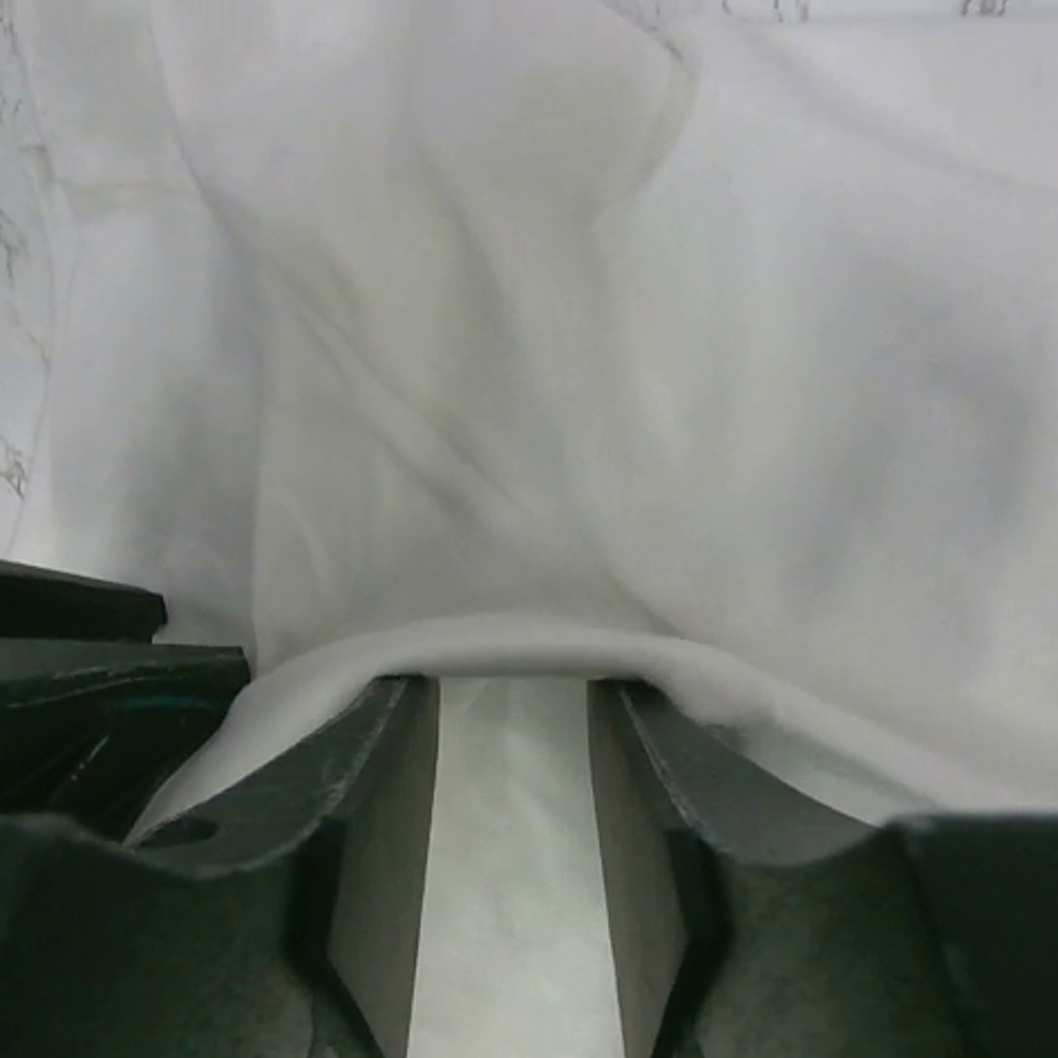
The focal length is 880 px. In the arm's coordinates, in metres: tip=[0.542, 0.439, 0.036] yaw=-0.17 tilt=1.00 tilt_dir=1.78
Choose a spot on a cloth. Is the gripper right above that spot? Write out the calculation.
Cloth: pixel (779, 374)
Where the gripper would land: (515, 660)
Error right in the image ≈ 0.044 m
Error up in the image ≈ 0.046 m
Image right, in the arm's axes = (cos(yaw), sin(yaw)) = (cos(-0.17), sin(-0.17)) = (0.986, -0.169)
Image up, in the arm's axes = (-sin(yaw), cos(yaw)) = (0.169, 0.986)
Move = error right × image right + error up × image up = 0.044 × (0.986, -0.169) + 0.046 × (0.169, 0.986) = (0.051, 0.038) m
Target = tip + move = (0.542, 0.439) + (0.051, 0.038) = (0.593, 0.477) m
Length of the move = √(0.051² + 0.038²) = 0.064 m
Lined up (within 0.02 m)? 0.064 ≥ 0.02, so no
